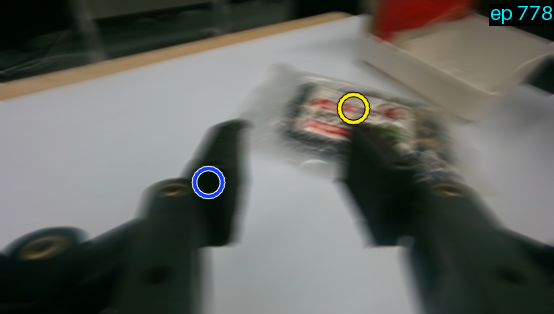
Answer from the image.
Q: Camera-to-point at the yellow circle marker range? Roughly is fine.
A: approximately 35 cm
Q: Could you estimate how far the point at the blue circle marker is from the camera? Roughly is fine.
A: approximately 8 cm
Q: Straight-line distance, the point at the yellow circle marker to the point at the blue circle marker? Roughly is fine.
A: approximately 30 cm
